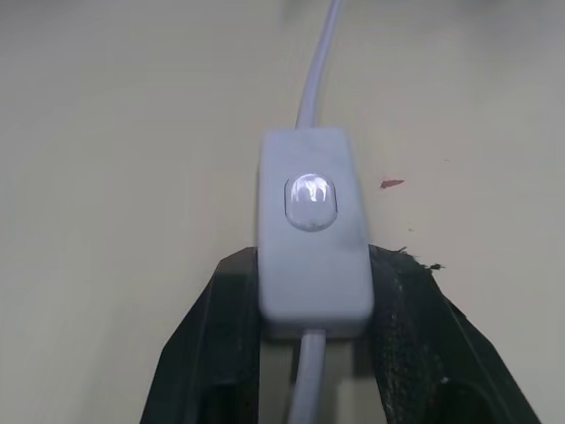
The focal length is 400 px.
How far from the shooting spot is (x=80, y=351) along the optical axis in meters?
0.096

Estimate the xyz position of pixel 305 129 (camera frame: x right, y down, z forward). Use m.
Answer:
(0.007, -0.024, 0.117)

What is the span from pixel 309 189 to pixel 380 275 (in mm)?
29

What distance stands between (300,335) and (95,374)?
0.050 meters

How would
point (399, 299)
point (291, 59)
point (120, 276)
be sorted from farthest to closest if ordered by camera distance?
point (291, 59) → point (120, 276) → point (399, 299)

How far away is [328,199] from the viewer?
0.099 metres

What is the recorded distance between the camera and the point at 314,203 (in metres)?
0.098

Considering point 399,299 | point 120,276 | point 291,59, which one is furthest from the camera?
point 291,59

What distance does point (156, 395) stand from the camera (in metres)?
0.062

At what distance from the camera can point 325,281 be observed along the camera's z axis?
0.086m

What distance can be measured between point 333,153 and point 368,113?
0.024 m

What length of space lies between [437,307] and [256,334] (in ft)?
0.113

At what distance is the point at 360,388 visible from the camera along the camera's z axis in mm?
80

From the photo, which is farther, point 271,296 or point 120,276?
point 120,276

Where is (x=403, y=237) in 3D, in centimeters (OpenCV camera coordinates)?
(2.9, 0.6, 9.5)

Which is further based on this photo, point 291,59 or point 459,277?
point 291,59

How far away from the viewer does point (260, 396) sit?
81 millimetres

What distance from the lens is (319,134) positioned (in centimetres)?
11.6

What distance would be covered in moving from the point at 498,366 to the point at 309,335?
3.6cm

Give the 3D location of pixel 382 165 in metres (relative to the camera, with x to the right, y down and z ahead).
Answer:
(0.027, -0.013, 0.111)

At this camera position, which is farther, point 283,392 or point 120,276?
point 120,276

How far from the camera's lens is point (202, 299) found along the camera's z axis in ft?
0.260
